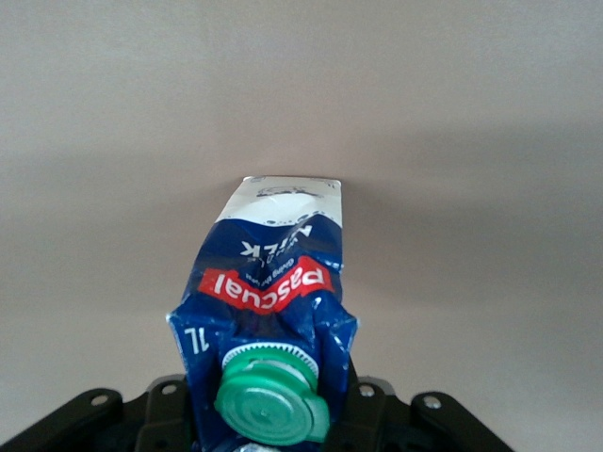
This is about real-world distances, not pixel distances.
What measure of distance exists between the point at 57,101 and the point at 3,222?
0.127m

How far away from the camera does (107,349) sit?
1.190 ft

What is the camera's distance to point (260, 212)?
0.614 ft

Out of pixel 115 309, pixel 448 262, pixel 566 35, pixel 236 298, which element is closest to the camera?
pixel 236 298

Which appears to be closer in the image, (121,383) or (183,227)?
(183,227)

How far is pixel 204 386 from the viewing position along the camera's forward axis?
117mm

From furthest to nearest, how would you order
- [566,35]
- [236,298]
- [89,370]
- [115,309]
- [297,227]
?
1. [89,370]
2. [115,309]
3. [566,35]
4. [297,227]
5. [236,298]

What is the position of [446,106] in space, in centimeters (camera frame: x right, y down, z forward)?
(10.0, -8.5, 25.6)

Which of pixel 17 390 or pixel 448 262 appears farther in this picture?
pixel 17 390

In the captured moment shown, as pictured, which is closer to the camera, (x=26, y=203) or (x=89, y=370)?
(x=26, y=203)

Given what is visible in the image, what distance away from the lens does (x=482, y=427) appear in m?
0.098

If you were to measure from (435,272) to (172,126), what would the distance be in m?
0.241

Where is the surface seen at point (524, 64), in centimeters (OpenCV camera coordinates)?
(14.8, -10.9, 24.2)

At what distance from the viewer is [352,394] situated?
0.113 metres

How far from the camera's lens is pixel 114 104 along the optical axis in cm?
27.1

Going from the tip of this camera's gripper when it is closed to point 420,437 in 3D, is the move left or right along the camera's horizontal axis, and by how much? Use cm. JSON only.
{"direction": "right", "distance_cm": 4.3}

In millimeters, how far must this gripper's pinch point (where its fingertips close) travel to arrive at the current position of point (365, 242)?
156

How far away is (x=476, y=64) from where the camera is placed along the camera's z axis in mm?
244

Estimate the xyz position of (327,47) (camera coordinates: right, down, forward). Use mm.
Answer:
(16, -122, 246)

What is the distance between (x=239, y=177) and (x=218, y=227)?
12.0 cm

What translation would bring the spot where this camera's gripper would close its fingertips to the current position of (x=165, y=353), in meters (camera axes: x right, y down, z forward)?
(-0.126, 0.066, 0.196)

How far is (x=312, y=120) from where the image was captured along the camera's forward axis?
265 millimetres

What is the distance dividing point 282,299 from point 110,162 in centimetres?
23.0

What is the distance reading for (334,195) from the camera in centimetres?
22.9

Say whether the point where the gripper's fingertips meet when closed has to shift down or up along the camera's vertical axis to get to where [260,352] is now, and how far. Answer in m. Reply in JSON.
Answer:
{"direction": "up", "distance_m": 0.021}

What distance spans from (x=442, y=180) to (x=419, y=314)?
0.122m

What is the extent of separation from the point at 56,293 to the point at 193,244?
0.151 metres
